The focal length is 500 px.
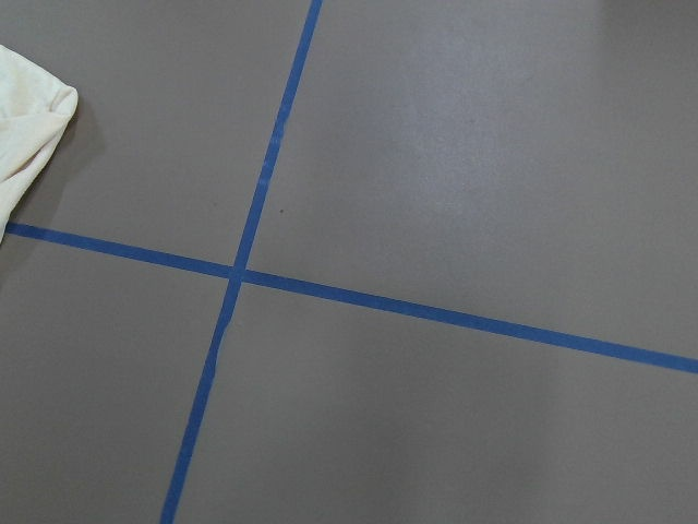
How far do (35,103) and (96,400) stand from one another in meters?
0.260

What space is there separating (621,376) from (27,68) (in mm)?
545

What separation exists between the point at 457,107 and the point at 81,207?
320 millimetres

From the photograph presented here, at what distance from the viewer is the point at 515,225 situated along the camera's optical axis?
0.392 metres

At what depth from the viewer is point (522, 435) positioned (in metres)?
0.352

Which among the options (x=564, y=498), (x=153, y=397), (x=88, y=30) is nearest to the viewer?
(x=564, y=498)

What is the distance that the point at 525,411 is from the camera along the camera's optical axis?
0.356 m

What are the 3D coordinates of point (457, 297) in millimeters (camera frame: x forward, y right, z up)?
(379, 81, -28)

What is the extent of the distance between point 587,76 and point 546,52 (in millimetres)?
40

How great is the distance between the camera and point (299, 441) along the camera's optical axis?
355 mm

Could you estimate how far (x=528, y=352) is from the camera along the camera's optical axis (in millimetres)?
367

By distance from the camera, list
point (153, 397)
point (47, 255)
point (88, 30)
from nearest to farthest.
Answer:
point (153, 397), point (47, 255), point (88, 30)

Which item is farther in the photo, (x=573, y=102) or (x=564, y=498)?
(x=573, y=102)

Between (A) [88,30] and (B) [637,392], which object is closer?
(B) [637,392]

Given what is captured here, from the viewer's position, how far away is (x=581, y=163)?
404 millimetres

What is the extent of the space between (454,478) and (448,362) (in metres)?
0.078

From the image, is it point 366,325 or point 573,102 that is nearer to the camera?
point 366,325

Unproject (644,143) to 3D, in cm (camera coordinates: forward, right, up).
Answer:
(40.6, 23.7, 9.4)

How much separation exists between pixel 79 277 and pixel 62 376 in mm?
75

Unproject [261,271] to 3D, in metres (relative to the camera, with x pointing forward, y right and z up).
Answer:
(0.390, -0.069, -0.008)

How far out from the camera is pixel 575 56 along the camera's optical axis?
16.93 inches

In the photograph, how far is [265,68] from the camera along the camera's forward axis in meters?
0.438

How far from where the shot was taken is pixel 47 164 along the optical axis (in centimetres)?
42.2
